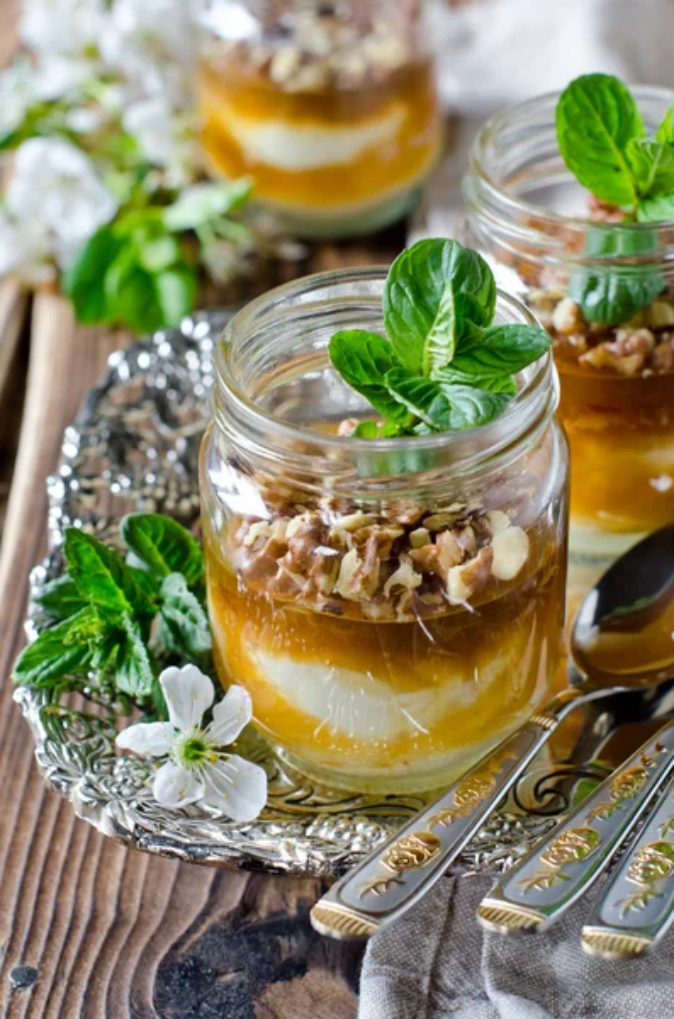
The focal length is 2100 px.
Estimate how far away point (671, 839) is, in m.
0.416
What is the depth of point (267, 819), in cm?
45.0
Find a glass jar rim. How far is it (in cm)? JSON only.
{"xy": [350, 445], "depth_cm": 41.4}
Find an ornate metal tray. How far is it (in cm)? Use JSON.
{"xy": [82, 731], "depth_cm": 47.0}
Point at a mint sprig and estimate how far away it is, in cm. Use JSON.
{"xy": [437, 347], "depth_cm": 43.1}
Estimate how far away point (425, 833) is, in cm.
41.9
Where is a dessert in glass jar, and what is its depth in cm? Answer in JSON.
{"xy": [376, 549], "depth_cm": 42.0}
